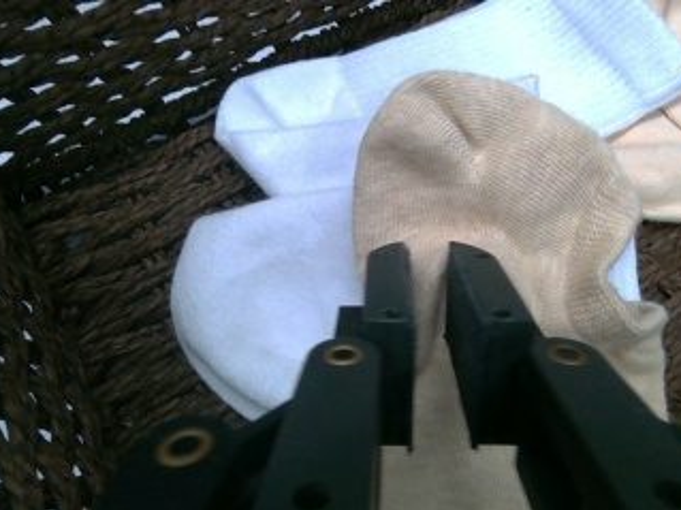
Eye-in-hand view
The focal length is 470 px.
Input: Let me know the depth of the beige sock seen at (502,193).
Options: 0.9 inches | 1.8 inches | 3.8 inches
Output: 3.8 inches
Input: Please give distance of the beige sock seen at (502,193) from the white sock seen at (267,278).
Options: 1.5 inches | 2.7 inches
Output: 2.7 inches
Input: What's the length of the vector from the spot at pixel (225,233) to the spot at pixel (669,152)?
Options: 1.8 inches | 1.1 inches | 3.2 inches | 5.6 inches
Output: 5.6 inches
